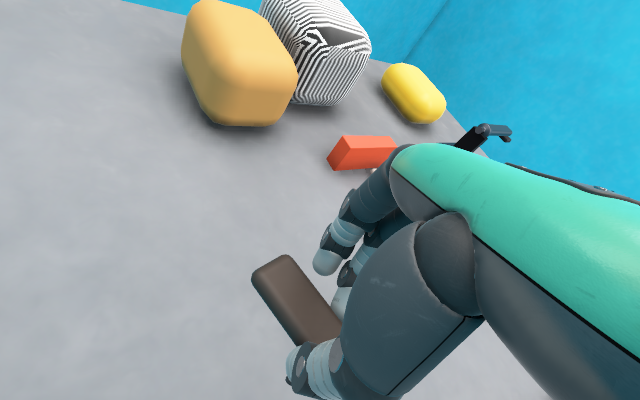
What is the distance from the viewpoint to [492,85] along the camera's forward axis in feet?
7.875

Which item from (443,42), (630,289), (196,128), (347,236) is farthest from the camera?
(443,42)

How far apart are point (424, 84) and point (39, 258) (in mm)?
811

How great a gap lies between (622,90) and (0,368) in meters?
2.655

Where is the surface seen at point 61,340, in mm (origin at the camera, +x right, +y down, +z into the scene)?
(-214, 116, 272)

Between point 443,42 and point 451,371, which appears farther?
point 443,42

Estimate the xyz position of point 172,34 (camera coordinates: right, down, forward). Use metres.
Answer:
(-0.270, -0.303, 0.604)

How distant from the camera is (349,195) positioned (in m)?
0.211

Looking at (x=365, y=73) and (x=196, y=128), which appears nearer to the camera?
(x=196, y=128)

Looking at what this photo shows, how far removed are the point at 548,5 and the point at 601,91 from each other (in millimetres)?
648

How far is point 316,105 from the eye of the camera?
0.673 metres

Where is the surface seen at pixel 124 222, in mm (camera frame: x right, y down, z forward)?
(-211, 24, 356)

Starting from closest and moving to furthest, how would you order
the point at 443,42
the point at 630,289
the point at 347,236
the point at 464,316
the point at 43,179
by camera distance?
1. the point at 630,289
2. the point at 464,316
3. the point at 347,236
4. the point at 43,179
5. the point at 443,42

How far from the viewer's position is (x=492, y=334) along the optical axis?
524 mm

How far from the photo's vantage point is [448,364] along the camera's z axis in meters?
0.447

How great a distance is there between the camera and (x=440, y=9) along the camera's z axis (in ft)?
8.631

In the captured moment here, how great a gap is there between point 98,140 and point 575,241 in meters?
0.470

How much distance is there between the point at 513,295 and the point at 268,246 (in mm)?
371

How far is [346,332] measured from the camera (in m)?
0.115

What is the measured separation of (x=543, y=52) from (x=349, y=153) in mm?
2290

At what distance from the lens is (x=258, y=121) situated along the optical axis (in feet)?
1.690

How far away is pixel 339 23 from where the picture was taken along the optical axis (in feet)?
1.829
